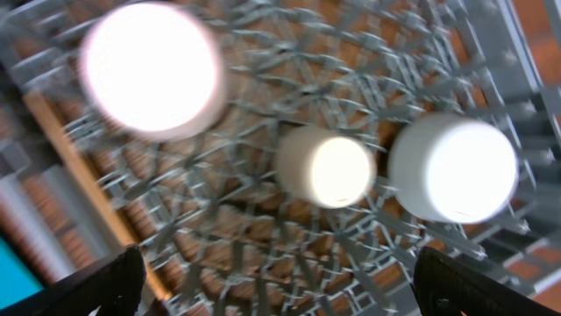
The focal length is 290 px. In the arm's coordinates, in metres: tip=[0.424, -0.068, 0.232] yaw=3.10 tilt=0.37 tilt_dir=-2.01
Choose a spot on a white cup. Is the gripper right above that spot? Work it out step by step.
White cup: at (452, 165)
Going straight down, the gripper lands at: (248, 170)
Offset right in the image ≈ 0.180 m
Offset up in the image ≈ 0.013 m
Image right, in the arm's axes = (cos(yaw), sin(yaw)) = (cos(3.10), sin(3.10)) = (-0.999, 0.042)
Image up, in the arm's axes = (-sin(yaw), cos(yaw)) = (-0.042, -0.999)
Move = offset right × image right + offset up × image up = 0.180 × (-0.999, 0.042) + 0.013 × (-0.042, -0.999) = (-0.180, -0.005) m
Goal = tip + move = (0.424, -0.068) + (-0.180, -0.005) = (0.244, -0.073) m
Length of the move = √((-0.180)² + (-0.005)²) = 0.180 m
Lined up (within 0.02 m)? 0.180 ≥ 0.02, so no
